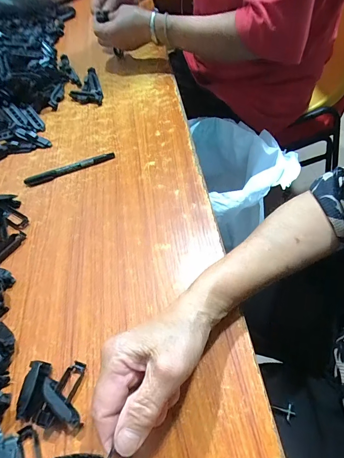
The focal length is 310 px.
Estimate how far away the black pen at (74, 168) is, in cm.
47.7
